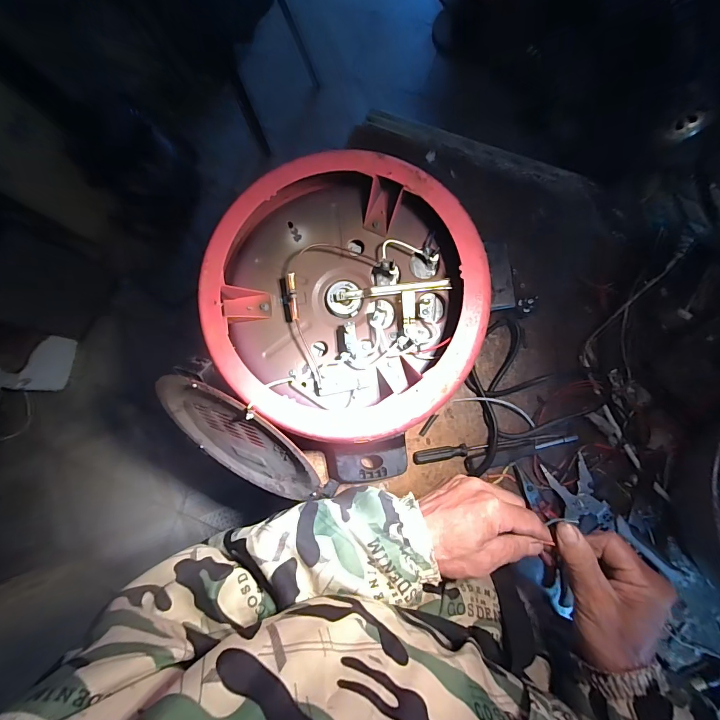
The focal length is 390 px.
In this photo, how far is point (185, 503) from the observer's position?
1.45m

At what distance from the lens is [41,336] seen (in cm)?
143.1

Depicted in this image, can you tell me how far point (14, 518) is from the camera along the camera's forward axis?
59.91 inches

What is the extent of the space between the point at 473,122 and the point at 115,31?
1.30 meters

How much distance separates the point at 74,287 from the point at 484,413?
1589mm

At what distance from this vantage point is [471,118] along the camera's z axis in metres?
1.57

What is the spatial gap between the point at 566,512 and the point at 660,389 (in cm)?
22.1

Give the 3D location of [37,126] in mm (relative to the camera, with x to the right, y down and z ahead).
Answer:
(-1075, -779, 1307)

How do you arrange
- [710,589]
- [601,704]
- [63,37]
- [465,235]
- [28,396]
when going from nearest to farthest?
[601,704] → [465,235] → [710,589] → [63,37] → [28,396]

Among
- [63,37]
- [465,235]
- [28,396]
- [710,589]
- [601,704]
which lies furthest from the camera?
[28,396]

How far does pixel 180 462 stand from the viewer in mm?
1416

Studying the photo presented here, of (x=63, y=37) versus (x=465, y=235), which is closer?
(x=465, y=235)

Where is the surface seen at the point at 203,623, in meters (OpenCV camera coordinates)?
(-0.123, 0.206, 0.306)

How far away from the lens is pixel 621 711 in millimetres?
288

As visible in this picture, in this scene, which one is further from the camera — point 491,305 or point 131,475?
point 131,475

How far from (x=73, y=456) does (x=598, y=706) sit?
183.6 cm

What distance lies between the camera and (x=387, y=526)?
334mm

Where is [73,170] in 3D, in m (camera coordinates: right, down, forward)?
(-1.040, -0.689, 1.422)

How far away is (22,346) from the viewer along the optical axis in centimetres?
139.2

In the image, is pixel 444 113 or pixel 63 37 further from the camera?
pixel 444 113

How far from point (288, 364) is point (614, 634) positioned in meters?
0.39

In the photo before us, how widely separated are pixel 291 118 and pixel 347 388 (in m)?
1.52

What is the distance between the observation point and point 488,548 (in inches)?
13.19
